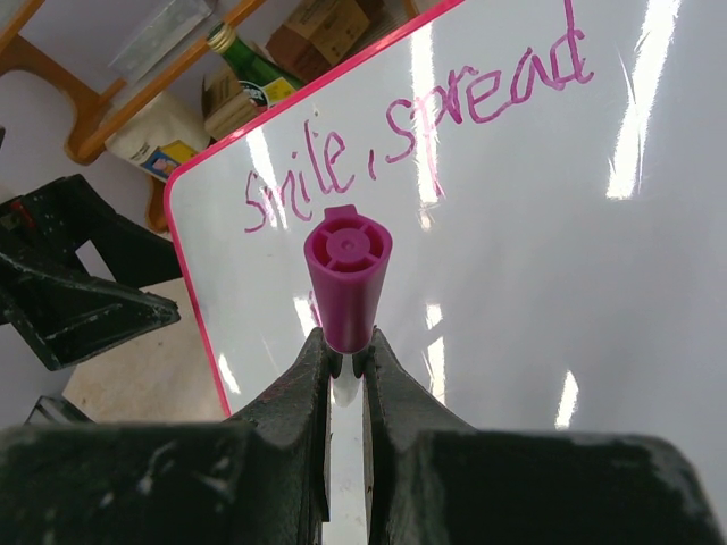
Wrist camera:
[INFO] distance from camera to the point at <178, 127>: 25.3 inches
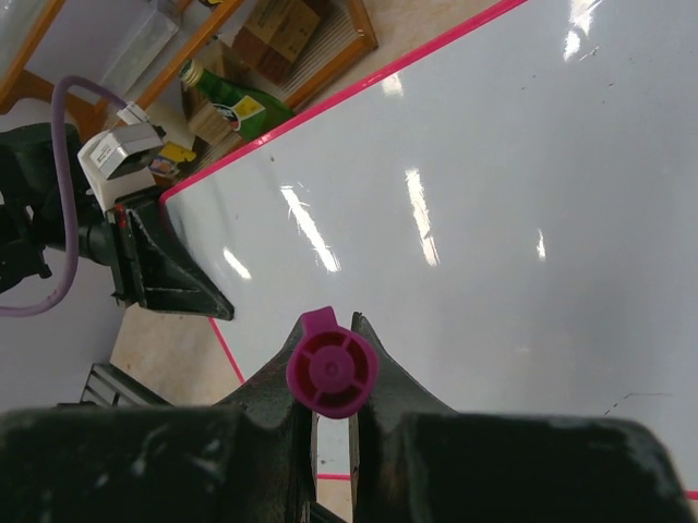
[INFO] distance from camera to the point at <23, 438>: 1.2 inches
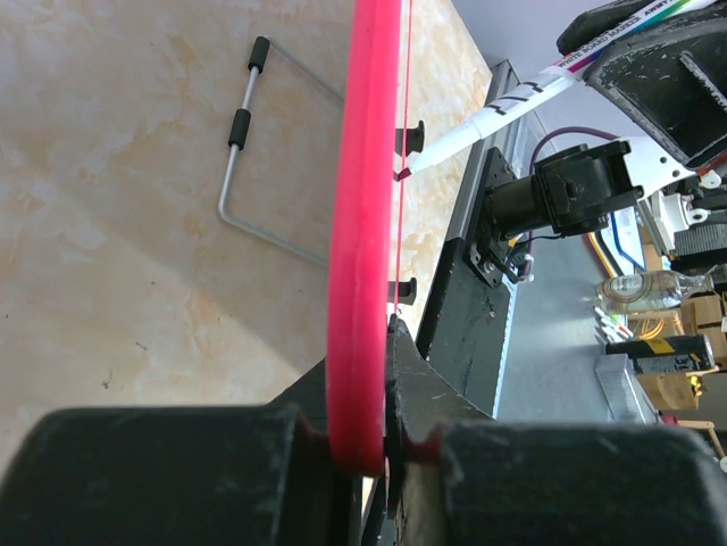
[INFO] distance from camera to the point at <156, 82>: 10.1 inches
